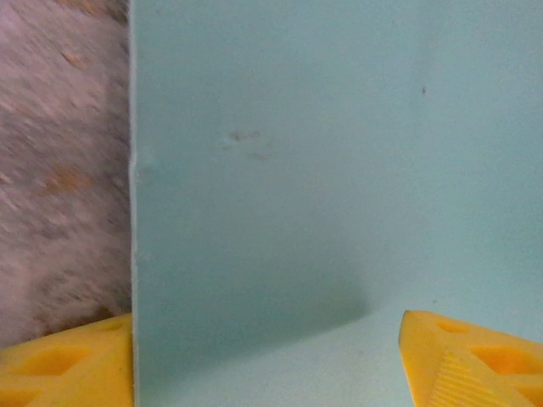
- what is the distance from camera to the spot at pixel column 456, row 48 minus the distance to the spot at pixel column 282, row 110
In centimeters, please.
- ~2.5 centimetres
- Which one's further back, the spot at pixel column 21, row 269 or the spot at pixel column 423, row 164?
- the spot at pixel column 423, row 164
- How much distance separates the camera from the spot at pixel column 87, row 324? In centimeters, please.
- ~8.1 centimetres
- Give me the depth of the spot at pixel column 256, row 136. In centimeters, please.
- ~9.3 centimetres
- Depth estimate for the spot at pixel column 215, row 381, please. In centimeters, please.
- ~9.3 centimetres
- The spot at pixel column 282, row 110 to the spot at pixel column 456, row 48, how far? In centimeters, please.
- ~7.6 centimetres
